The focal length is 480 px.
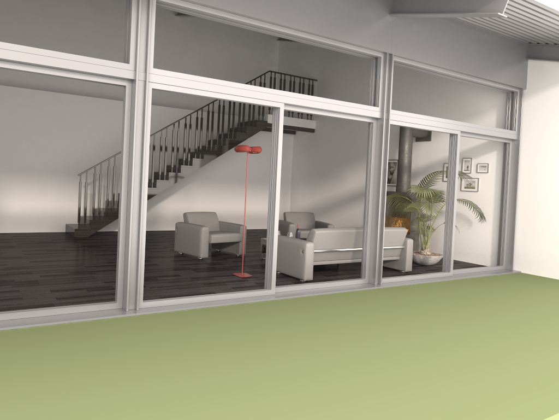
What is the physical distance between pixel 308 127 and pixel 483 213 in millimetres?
5673

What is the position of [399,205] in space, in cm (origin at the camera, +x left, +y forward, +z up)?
(-225, 906, -27)

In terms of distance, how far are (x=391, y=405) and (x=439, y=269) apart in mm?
5412

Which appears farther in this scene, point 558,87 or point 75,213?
point 75,213

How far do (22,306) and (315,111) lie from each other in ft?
12.4

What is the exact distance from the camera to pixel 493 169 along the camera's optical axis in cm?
860

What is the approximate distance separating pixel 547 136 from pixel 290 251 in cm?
466

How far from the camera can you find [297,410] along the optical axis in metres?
2.80

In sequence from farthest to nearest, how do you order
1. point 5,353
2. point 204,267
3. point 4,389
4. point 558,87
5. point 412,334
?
point 558,87
point 204,267
point 412,334
point 5,353
point 4,389

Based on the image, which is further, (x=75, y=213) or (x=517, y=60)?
(x=75, y=213)

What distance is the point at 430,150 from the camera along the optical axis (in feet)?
32.0

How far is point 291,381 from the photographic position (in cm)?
321

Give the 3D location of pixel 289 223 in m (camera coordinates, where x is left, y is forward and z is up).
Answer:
(-0.19, 9.28, -0.62)

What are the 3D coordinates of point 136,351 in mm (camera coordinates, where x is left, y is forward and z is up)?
(1070, 3625, -1198)

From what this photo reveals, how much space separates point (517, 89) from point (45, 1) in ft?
33.3

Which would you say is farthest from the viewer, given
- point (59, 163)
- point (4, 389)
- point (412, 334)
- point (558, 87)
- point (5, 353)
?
point (59, 163)

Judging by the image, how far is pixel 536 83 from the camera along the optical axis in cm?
800

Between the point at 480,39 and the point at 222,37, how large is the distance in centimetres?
799

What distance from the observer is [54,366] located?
327 centimetres

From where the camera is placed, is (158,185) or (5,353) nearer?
(5,353)

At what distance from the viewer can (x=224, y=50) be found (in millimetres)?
13612

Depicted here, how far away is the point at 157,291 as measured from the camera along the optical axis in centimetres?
552

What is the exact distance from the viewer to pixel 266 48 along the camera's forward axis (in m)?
14.4
